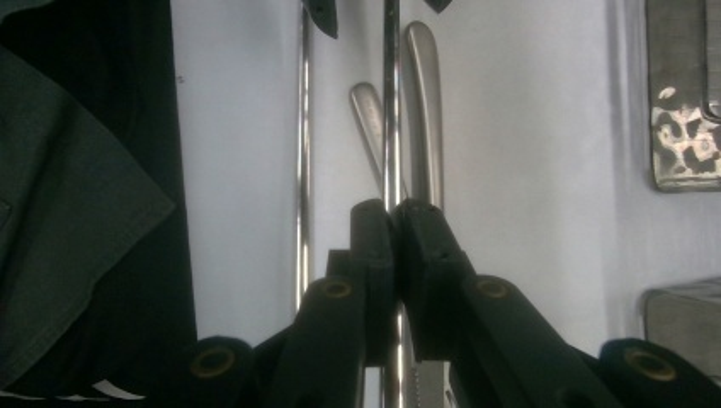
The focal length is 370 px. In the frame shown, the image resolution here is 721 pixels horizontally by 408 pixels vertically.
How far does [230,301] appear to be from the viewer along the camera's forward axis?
0.166 m

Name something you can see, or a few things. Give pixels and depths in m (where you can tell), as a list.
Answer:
- dark sleeve (77, 221): 0.201 m
- thin shiny steel rod (391, 102)

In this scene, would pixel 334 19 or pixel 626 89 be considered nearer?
pixel 334 19

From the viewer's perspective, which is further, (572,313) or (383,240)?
(572,313)

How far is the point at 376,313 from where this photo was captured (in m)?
0.076

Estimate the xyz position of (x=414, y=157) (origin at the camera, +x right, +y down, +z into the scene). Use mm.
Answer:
(27, -24, 182)

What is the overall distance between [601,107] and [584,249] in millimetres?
80

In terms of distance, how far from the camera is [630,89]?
21.0 cm

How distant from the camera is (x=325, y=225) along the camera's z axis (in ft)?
0.574

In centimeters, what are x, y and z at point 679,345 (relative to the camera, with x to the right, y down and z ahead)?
(16.7, 7.3, 19.1)

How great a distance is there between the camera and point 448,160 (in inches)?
7.38

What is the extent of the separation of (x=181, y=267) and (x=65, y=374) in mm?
98

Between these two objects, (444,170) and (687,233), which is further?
(687,233)

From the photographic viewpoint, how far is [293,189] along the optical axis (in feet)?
0.562

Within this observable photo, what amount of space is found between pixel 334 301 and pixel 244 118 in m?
0.124

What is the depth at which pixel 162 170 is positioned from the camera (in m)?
0.207

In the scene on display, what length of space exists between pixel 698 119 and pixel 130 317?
32.0cm

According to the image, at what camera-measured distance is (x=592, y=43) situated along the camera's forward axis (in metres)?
0.204
